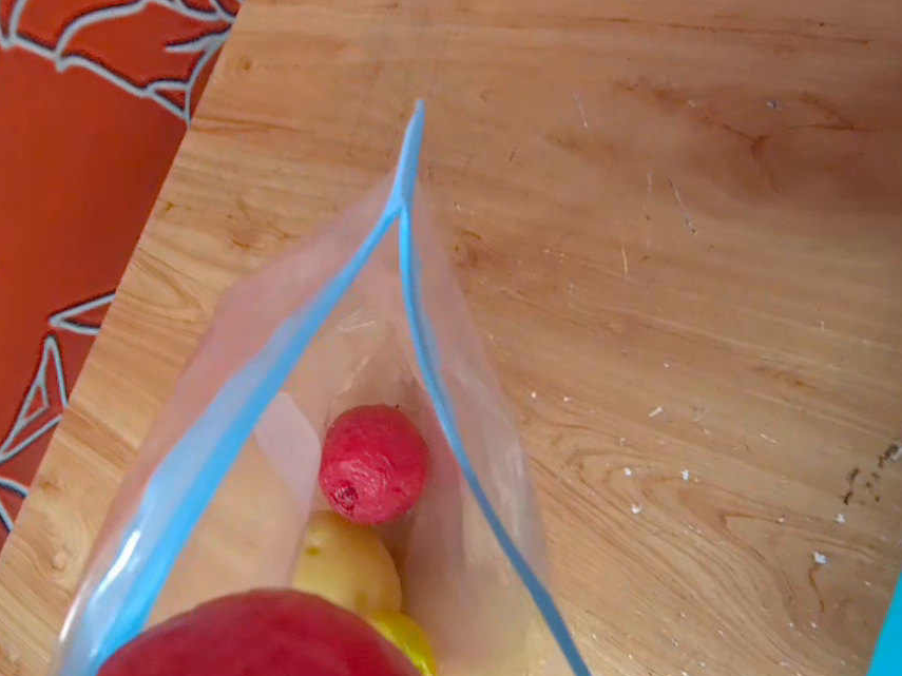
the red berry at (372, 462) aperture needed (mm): 57
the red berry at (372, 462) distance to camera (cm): 36.8
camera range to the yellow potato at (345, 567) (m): 0.368
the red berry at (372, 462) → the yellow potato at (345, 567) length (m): 0.053
